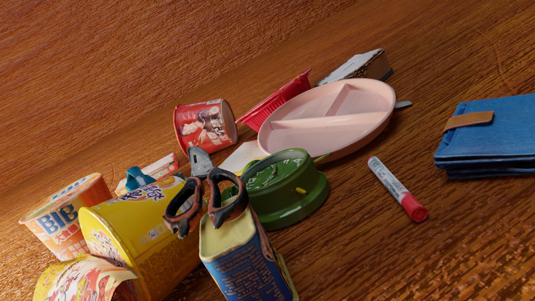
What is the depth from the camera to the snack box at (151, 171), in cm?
94.3
